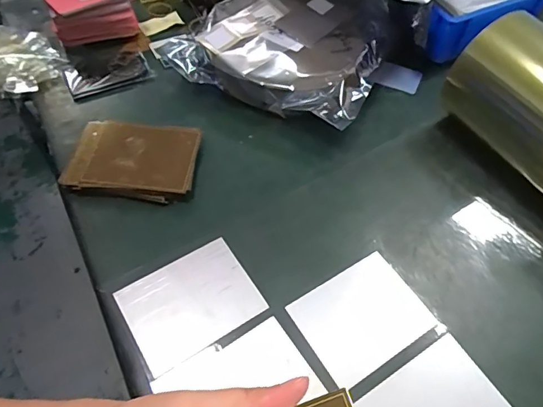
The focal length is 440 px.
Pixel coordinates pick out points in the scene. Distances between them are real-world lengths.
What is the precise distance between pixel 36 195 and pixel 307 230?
3.728ft

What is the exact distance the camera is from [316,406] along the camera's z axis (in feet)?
0.718

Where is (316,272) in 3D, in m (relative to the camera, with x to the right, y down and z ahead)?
(0.039, 0.060, 0.383)

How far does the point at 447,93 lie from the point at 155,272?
0.356 m

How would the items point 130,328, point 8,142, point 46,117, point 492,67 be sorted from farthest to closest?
point 8,142
point 46,117
point 492,67
point 130,328

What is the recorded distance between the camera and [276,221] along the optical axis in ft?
1.346

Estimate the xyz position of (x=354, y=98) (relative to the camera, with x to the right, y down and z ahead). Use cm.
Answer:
(8.9, -11.2, 46.8)

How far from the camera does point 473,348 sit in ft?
1.120

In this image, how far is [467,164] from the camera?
17.78 inches

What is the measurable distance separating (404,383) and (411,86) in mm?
346

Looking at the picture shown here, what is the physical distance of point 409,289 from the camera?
37.0cm

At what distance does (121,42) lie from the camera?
56.3cm

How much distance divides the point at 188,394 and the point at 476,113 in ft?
1.349

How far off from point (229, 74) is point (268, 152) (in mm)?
100

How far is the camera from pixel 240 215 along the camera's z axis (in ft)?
1.359

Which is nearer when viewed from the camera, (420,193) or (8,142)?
(420,193)

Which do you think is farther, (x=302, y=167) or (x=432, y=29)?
(x=432, y=29)

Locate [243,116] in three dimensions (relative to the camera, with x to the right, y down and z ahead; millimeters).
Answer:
(-30, -95, 489)

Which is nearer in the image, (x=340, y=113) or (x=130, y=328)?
(x=130, y=328)

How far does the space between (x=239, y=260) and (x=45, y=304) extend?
3.302ft

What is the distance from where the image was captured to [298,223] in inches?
16.11

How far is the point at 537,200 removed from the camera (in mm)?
444

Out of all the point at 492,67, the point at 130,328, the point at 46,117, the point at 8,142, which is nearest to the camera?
the point at 130,328
